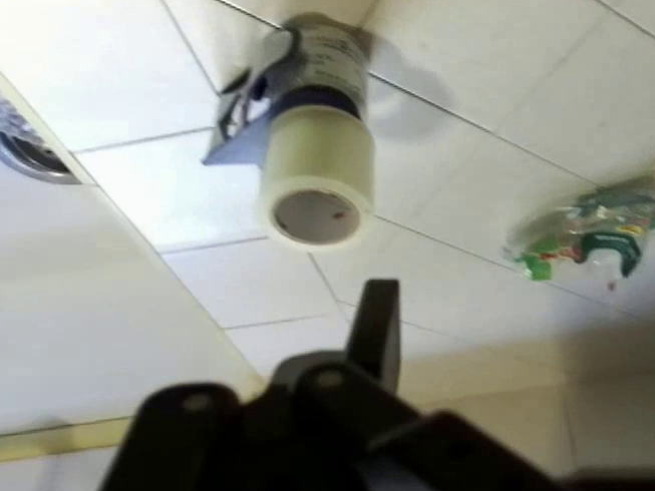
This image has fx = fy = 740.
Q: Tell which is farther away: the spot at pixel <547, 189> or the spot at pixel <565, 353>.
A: The more distant is the spot at pixel <565, 353>.
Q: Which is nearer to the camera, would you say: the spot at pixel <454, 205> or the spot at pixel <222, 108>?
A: The spot at pixel <222, 108> is closer.
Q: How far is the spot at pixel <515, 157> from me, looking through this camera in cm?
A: I'd estimate 47.0 centimeters.
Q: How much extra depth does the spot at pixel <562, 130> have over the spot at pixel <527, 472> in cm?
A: 36.3 centimeters more distance.
